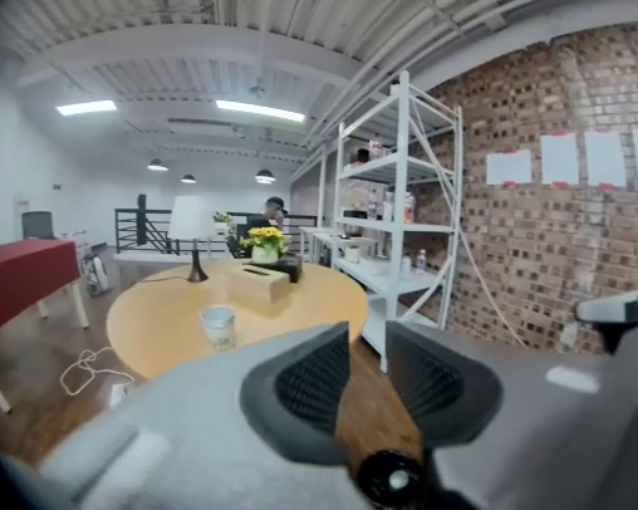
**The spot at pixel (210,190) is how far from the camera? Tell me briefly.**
Close to 5.03 m.

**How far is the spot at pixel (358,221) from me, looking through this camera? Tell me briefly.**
Roughly 1.35 m.

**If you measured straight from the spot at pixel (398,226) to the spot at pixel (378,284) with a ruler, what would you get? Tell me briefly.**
That's roughly 0.44 m.

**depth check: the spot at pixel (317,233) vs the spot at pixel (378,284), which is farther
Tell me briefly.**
The spot at pixel (317,233), by depth.

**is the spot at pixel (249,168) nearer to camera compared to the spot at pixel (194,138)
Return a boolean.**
False

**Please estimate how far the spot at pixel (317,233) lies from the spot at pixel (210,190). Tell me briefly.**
roughly 4.12 m

